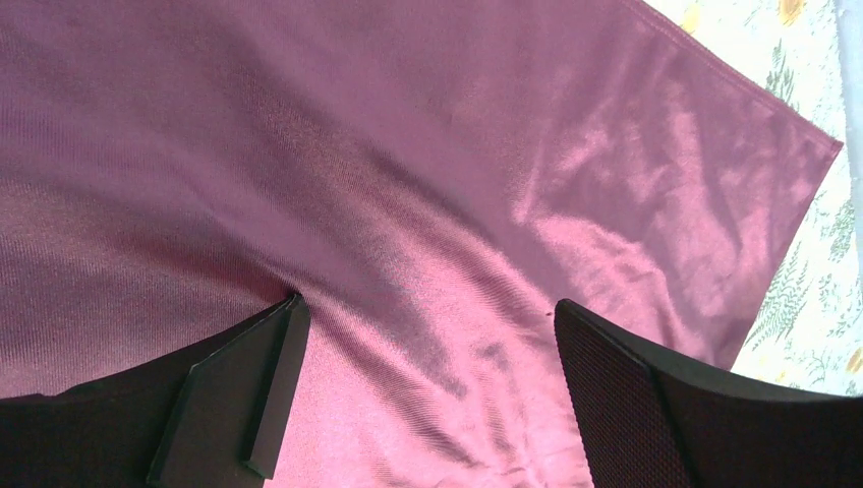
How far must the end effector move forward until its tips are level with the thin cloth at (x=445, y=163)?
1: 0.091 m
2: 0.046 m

2: 0.046 m

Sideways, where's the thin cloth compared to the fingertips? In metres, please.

right by 0.006 m

